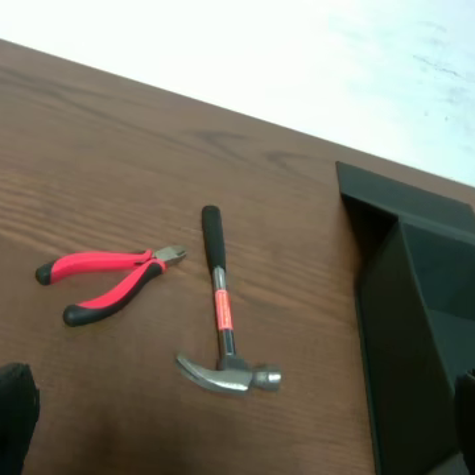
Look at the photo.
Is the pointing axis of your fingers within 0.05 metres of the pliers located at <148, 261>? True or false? False.
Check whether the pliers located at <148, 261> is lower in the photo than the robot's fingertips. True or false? False.
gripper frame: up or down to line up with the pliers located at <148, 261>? It's down in the gripper's frame.
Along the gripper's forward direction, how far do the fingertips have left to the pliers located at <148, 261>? About 0.206 metres.
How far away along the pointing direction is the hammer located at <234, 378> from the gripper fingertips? About 0.130 metres along the axis.
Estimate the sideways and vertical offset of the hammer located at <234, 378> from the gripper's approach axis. Move the gripper 0.008 metres left and 0.122 metres down.
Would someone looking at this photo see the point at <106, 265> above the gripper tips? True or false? True.
